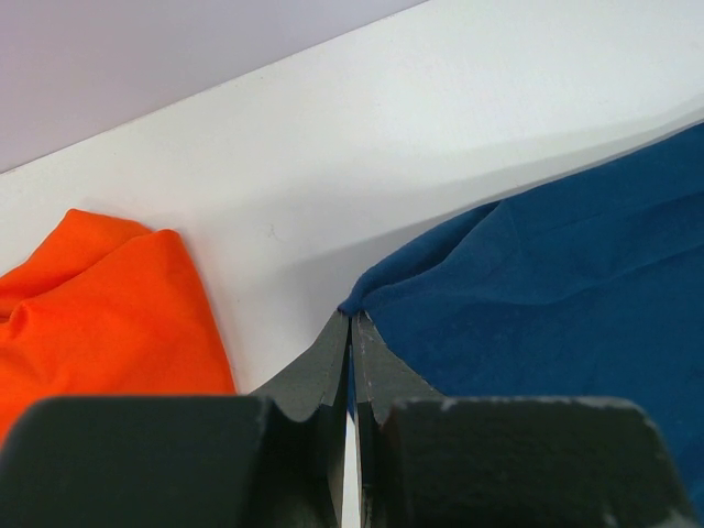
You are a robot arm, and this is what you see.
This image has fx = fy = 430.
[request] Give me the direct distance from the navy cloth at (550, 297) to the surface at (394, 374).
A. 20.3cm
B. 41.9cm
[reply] A. 20.3cm
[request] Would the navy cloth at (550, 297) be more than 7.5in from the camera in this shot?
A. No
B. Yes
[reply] B. Yes
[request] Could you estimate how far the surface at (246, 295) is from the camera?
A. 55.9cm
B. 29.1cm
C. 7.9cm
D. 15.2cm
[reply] B. 29.1cm
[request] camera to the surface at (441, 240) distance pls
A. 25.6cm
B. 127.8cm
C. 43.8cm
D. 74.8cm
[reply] A. 25.6cm
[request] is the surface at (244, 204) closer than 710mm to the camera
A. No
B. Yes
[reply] B. Yes
